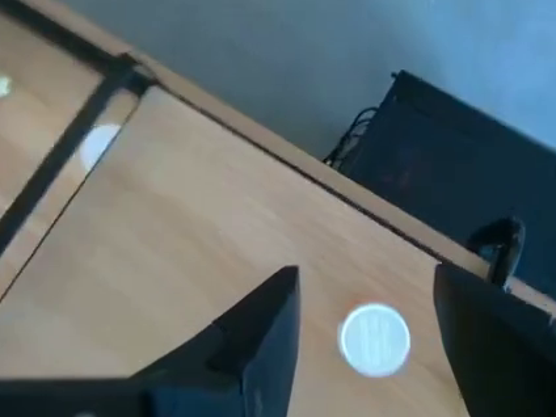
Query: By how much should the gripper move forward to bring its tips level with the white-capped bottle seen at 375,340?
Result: Roughly 8.4cm.
